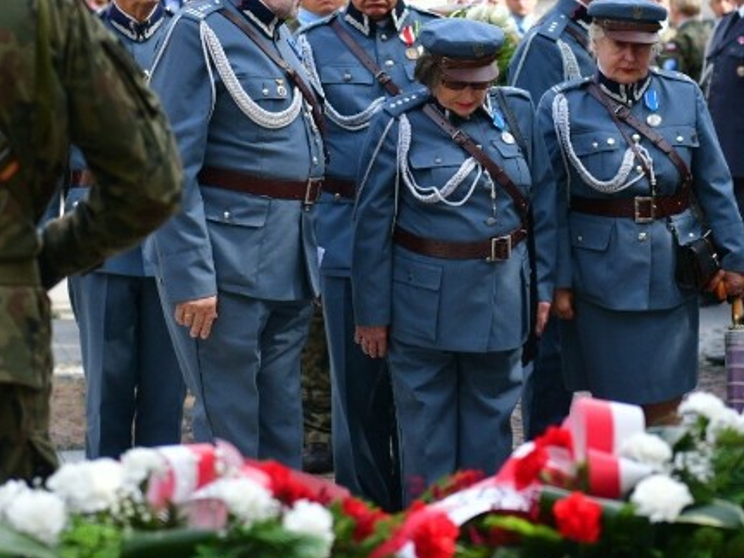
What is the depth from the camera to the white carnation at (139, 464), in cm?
410.9
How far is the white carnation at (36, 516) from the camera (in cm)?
385.5
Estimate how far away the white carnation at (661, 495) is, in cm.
414.5
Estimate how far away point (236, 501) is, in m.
4.00
